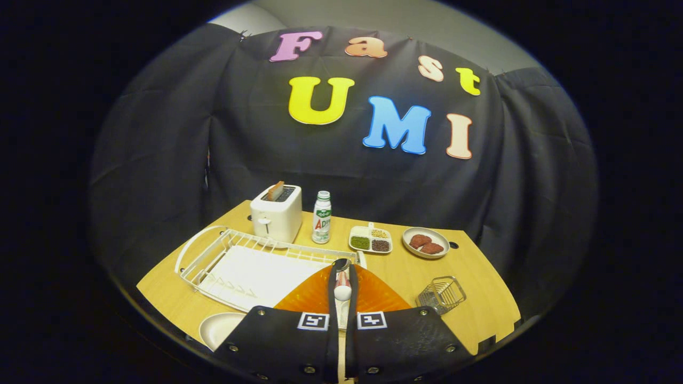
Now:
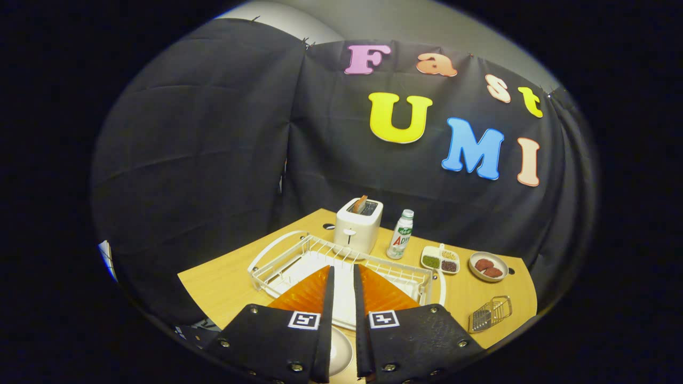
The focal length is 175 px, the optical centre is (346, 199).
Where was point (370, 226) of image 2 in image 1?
[284, 213]
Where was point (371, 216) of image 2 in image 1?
[285, 201]
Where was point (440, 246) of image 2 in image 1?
[369, 225]
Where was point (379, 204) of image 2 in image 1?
[296, 188]
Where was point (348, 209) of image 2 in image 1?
[263, 197]
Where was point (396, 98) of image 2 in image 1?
[317, 81]
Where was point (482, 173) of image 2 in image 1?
[407, 148]
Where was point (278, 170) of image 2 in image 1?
[202, 167]
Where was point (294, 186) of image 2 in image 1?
[218, 181]
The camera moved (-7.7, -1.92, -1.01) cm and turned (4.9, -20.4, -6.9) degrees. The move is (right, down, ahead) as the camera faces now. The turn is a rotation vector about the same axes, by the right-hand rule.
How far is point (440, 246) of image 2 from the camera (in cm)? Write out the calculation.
Match in image 1: (369, 225)
Lens distortion: too large to triangulate
Estimated depth ≈ 63.5 cm
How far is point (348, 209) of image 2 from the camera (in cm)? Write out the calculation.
Match in image 1: (263, 197)
Lens distortion: too large to triangulate
Estimated depth ≈ 57.1 cm
